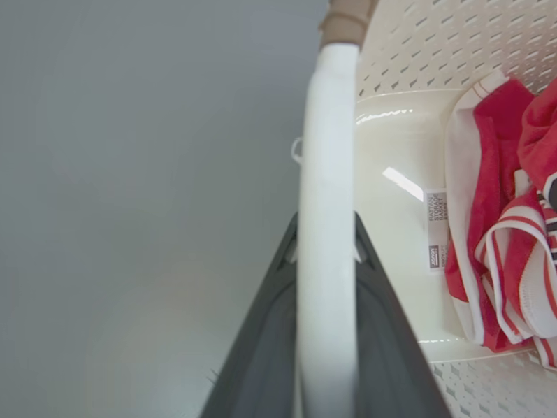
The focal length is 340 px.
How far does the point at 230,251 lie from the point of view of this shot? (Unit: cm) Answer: 24.2 cm
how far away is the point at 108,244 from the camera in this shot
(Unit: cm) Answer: 24.1 cm
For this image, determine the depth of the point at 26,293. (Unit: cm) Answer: 24.2 cm
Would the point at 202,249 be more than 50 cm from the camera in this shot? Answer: no
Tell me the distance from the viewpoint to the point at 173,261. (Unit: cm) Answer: 24.1 cm
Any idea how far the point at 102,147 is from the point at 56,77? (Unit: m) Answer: 0.057 m
